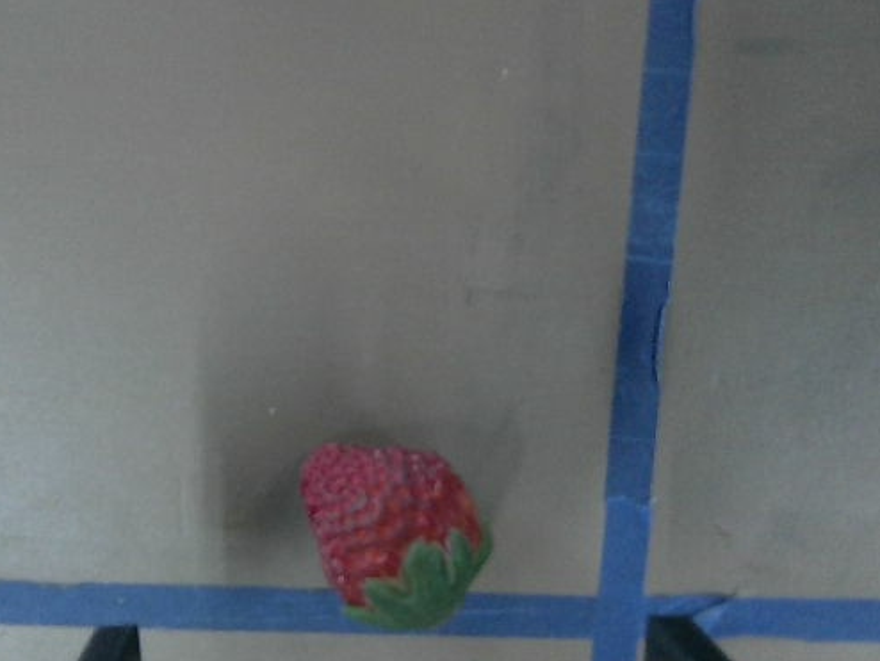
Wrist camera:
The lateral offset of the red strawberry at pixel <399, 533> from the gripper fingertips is 0.001 m to the right.
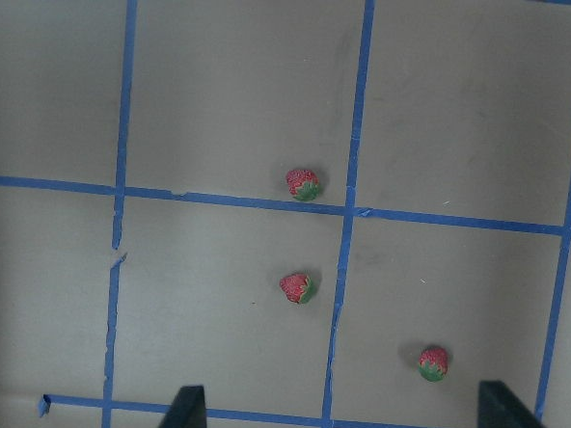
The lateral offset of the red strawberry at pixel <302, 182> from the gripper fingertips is 0.018 m to the left.
